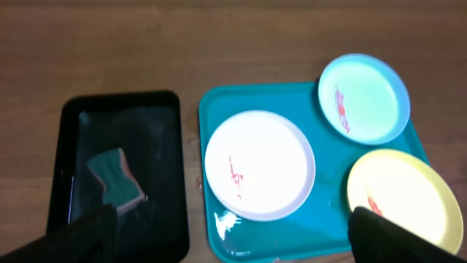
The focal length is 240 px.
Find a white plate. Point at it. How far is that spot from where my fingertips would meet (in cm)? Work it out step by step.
Where the fingertips would meet: at (232, 216), depth ≈ 9.5 cm
White plate: at (258, 158), depth ≈ 41.5 cm
Ahead = object depth − fingertip depth = 41.5 − 9.5 = 32.0 cm
Right of the fingertips ≈ 4.3 cm
Down from the fingertips ≈ 1.2 cm
Total distance = √(ahead² + right² + down²) = √(32.0² + 4.3² + 1.2²) = 32.3 cm
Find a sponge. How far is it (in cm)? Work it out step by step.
Location: (107, 165)
Opposite edges: (100, 153), (129, 209)
Size in the image = √((129 − 100)² + (209 − 153)²) = 63 px
Physical size ≈ 9.7 cm
Depth = focal length × physical size ÷ size in the image = 240 × 9.7 ÷ 63 = 37.0 cm
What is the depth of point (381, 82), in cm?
48.5
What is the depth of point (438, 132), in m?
0.480
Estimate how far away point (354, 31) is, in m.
0.565
